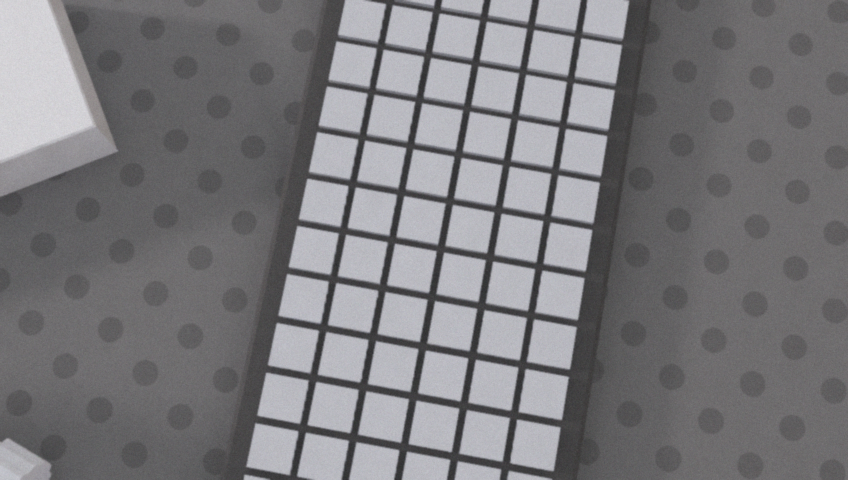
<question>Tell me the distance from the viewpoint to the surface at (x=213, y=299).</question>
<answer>It's roughly 48.1 cm from the lens.</answer>
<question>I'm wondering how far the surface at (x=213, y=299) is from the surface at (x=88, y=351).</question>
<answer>I'd say 5.2 cm.</answer>
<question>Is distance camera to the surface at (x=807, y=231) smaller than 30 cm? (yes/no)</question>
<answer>no</answer>
